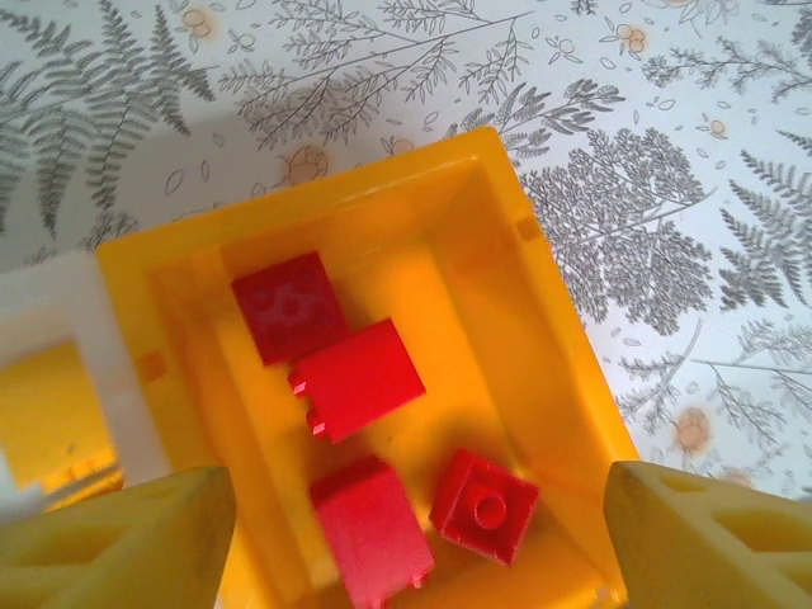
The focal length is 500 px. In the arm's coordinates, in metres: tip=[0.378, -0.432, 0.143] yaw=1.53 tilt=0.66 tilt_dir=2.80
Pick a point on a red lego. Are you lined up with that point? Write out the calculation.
Red lego: pixel (484, 506)
Where the gripper would land, going straight down: (357, 436)
Gap right in the picture: about 0.047 m
Gap up in the picture: about -0.027 m
Picture right, in the arm's axes = (cos(yaw), sin(yaw)) = (cos(1.53), sin(1.53)) = (0.041, 0.999)
Picture up, in the arm's axes = (-sin(yaw), cos(yaw)) = (-0.999, 0.041)
Move = gap right * picture right + gap up * picture up = 0.047 * (0.041, 0.999) + (-0.027) * (-0.999, 0.041) = (0.029, 0.046) m
Target = tip + move = (0.378, -0.432) + (0.029, 0.046) = (0.407, -0.386) m
Distance to move = sqrt(0.029^2 + 0.046^2) = 0.054 m
Lined up (within 0.02 m)? 0.054 >= 0.02, so no
